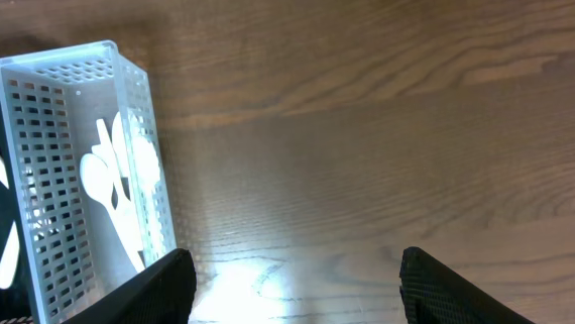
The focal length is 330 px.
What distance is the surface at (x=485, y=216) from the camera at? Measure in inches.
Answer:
16in
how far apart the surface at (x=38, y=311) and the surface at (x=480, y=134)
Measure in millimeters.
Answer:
523mm
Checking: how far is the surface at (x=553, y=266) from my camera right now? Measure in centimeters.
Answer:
40cm
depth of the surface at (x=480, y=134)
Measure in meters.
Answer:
0.40m
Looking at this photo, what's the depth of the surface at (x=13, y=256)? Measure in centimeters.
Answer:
41cm
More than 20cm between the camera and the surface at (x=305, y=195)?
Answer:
Yes
